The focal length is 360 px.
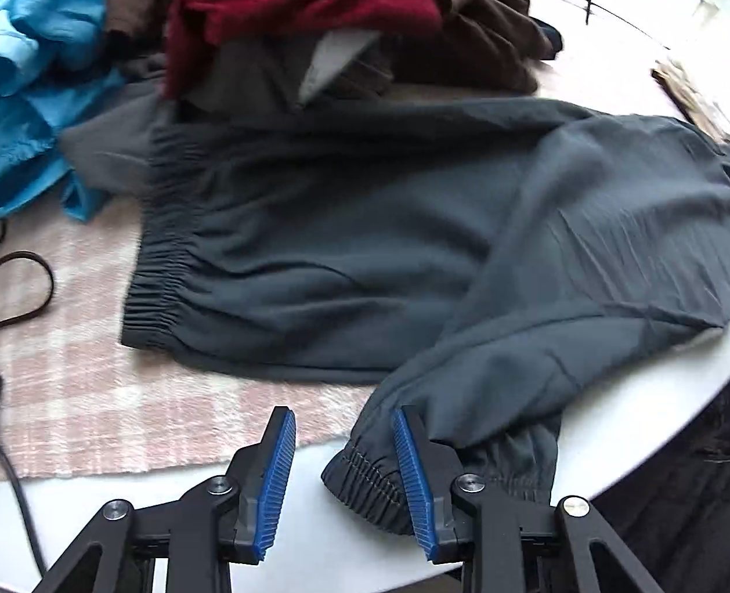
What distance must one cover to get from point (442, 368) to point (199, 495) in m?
0.098

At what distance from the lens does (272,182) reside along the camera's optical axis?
0.561ft

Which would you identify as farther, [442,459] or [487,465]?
[487,465]

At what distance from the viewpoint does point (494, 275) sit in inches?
6.36

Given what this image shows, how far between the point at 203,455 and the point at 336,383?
6.6cm

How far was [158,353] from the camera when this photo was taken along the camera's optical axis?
0.474 ft

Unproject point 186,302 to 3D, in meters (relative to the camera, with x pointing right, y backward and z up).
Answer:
(-0.079, -0.144, -0.002)

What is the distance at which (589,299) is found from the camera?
16.6cm

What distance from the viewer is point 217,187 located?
16.6 cm

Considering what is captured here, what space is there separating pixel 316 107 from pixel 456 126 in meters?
0.081

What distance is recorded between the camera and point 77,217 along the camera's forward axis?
0.164 m

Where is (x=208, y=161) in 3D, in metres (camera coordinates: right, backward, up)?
(-0.081, -0.165, 0.073)

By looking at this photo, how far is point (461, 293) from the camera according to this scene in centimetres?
16.4

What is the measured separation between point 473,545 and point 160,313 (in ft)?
0.490

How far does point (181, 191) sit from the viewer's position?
16.3cm

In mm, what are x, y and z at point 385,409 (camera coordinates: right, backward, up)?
(8, -126, -41)

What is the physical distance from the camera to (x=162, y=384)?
5.50 inches

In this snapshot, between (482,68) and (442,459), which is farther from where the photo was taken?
(482,68)

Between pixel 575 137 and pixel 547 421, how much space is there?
0.196 meters

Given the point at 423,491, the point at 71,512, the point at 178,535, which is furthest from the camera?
the point at 71,512

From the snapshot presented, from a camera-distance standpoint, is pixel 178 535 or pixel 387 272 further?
pixel 387 272

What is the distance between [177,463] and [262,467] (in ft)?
0.245

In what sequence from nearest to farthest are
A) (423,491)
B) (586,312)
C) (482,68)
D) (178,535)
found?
1. (178,535)
2. (423,491)
3. (586,312)
4. (482,68)
